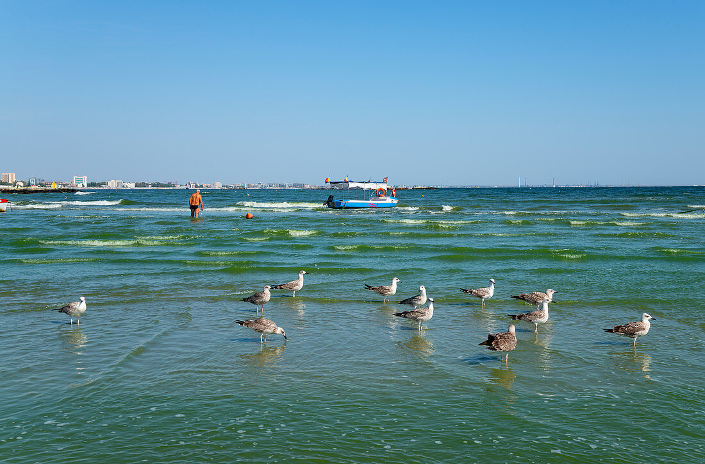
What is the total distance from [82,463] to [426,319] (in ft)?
21.9

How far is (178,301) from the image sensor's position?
1284 centimetres

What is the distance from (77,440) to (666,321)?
11.0 metres

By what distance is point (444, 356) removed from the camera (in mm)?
8555

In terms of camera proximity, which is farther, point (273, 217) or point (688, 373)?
point (273, 217)

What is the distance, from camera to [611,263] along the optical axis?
61.4 feet

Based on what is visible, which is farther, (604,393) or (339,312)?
(339,312)

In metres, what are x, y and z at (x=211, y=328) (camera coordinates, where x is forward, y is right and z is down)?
(10.23, -2.80, 1.91)

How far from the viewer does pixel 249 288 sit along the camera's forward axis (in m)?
14.7

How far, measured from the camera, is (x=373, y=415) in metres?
6.33

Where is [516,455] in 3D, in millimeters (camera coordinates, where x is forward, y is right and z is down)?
(5469, 1742, 2370)

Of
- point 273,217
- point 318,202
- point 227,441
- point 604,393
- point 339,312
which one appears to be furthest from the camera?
point 318,202

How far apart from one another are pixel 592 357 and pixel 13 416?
842 cm

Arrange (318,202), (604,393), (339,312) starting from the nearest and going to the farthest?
(604,393) → (339,312) → (318,202)

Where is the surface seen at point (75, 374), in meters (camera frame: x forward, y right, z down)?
(7.57, -4.06, 2.09)

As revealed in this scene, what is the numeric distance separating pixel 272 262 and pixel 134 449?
1420 cm

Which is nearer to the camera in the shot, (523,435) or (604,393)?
(523,435)

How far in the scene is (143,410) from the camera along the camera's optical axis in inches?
253

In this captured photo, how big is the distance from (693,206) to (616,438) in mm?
58794

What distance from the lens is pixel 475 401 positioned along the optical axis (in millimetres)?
6754

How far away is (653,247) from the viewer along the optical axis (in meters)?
22.6

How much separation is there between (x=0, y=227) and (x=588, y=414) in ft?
121

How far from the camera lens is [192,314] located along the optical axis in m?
11.4
